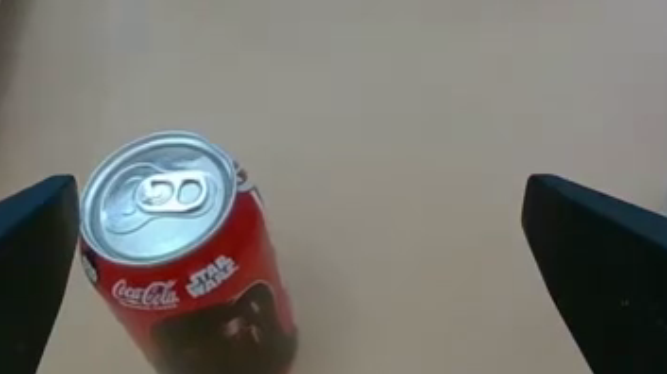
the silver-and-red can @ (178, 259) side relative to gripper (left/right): Left
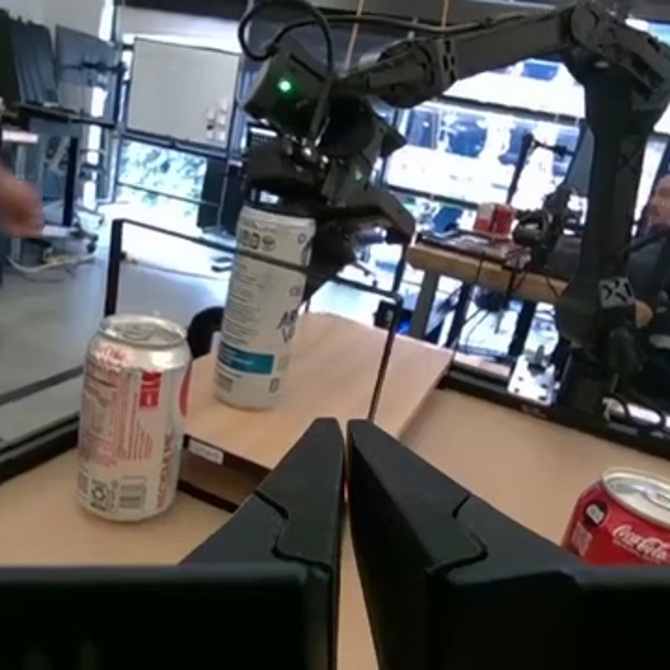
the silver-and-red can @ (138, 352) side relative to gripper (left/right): Left
